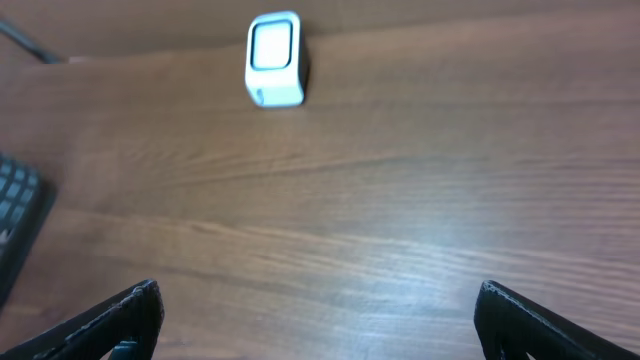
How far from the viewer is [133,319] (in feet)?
0.264

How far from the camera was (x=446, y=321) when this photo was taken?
1.174ft

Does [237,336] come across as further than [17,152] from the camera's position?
No

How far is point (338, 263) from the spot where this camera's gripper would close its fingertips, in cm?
33.1

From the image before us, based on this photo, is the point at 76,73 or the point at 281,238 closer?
the point at 281,238

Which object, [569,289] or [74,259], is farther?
[74,259]

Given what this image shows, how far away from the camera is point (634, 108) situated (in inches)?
15.61

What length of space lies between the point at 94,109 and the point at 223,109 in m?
0.331

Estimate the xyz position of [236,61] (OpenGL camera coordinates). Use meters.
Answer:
(-0.157, 0.229, -0.632)

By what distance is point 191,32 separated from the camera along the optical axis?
66.8cm

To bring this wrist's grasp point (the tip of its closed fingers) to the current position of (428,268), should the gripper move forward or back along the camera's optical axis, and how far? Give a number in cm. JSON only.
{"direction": "forward", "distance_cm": 29.1}

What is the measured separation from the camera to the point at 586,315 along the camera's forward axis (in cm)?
32.6

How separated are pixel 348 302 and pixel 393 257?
78mm

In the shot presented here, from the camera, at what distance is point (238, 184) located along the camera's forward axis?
51.0cm

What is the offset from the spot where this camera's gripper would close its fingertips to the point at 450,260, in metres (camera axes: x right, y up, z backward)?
(0.158, -0.062, -0.288)

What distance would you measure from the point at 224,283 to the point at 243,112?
289 mm

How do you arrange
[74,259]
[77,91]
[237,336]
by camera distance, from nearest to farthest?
[237,336]
[74,259]
[77,91]

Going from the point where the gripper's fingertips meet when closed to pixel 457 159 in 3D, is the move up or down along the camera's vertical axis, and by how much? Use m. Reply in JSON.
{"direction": "up", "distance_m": 0.060}

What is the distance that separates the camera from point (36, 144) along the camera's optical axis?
70.0 centimetres

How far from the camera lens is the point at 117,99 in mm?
686

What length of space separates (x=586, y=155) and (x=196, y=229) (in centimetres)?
53.4

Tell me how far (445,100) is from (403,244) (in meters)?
0.222

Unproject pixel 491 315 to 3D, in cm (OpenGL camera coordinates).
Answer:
(4.7, -3.7, -8.7)

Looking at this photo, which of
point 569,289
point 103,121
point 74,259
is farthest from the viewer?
point 103,121

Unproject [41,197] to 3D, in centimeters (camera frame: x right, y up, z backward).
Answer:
(-49.9, -3.4, -58.2)

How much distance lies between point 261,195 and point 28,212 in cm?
42.3

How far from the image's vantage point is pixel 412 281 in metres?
0.385
